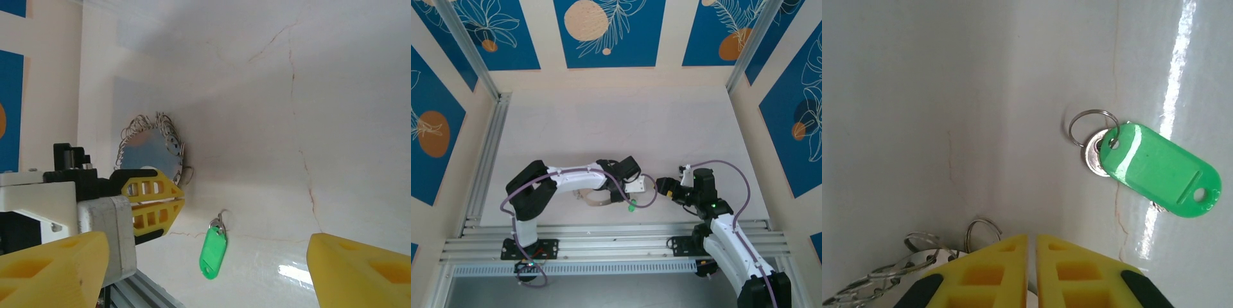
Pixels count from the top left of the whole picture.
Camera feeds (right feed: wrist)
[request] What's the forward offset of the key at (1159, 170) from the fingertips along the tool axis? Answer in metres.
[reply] approx. 0.012 m
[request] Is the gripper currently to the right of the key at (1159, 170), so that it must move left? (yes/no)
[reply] no
